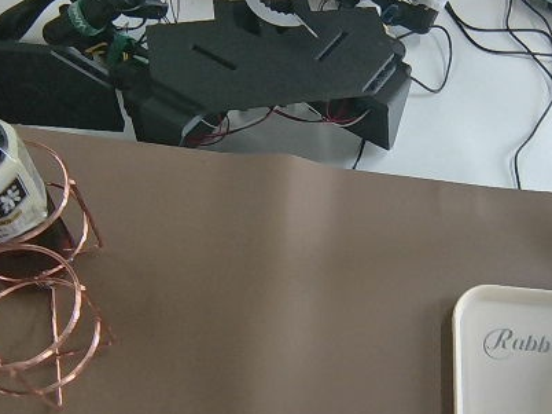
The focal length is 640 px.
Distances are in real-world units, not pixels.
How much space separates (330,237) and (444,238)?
0.106 meters

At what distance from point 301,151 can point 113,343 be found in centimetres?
32.3

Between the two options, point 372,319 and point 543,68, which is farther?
point 543,68

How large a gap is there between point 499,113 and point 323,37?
10.63 inches

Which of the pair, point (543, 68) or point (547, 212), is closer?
point (547, 212)

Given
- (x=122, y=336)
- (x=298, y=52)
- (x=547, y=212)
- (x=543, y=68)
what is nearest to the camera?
(x=122, y=336)

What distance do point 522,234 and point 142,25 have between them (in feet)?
1.556

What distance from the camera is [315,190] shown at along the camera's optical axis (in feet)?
1.955

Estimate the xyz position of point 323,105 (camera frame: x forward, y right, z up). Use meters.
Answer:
(0.728, 0.054, 0.116)

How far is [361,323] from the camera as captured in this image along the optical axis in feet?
1.757

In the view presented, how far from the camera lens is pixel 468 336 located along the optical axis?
531mm

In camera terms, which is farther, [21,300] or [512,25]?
[512,25]

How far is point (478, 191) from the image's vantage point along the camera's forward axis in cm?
60.2

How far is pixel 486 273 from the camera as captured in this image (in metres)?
0.562

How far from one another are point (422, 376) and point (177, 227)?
246 millimetres

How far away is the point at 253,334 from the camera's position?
0.528 metres

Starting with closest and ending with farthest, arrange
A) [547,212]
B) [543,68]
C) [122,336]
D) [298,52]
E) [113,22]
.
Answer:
[122,336]
[547,212]
[298,52]
[113,22]
[543,68]

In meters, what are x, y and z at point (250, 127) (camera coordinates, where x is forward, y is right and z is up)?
(0.756, -0.029, 0.093)

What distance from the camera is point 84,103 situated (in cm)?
66.5

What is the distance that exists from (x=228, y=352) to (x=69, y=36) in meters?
0.408

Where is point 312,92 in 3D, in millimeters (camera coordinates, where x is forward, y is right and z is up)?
(616, 35, 110)

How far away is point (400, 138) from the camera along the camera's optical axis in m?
0.760

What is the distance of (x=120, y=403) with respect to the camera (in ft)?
1.638
